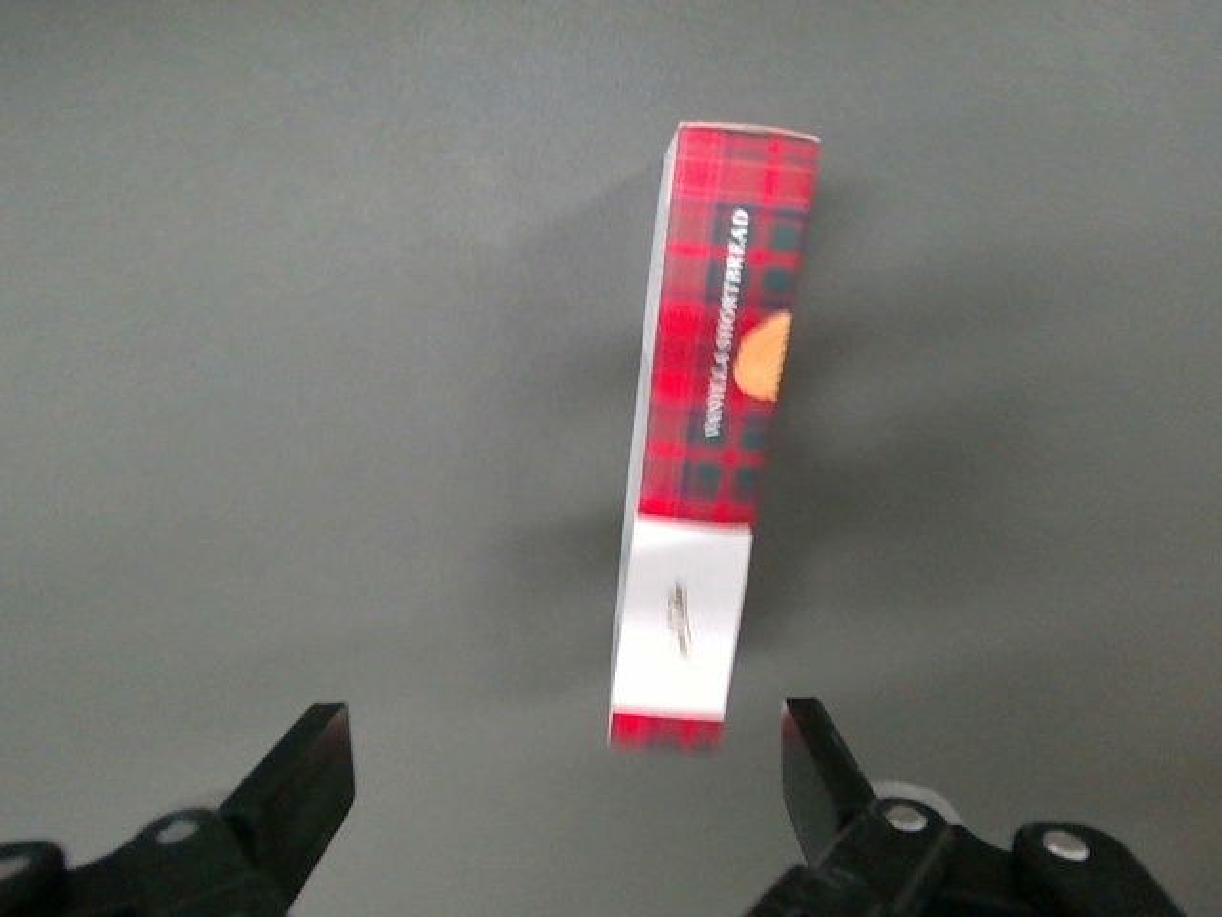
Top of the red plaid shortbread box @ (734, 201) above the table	10.0 cm
